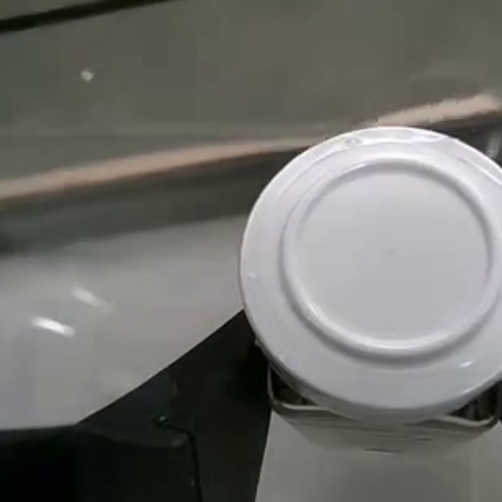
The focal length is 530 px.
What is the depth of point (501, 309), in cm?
7.4
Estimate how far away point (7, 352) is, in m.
0.231
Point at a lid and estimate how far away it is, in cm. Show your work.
Position in the image: (396, 264)
Opposite edges: (309, 150), (477, 391)
Apparent size = sqrt((477 - 309)^2 + (391 - 150)^2) = 294 px
True size: about 4.3 cm
Distance from the camera = focal length * true size / apparent size = 530 * 4.3 / 294 = 7.8 cm
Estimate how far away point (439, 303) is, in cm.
7.3
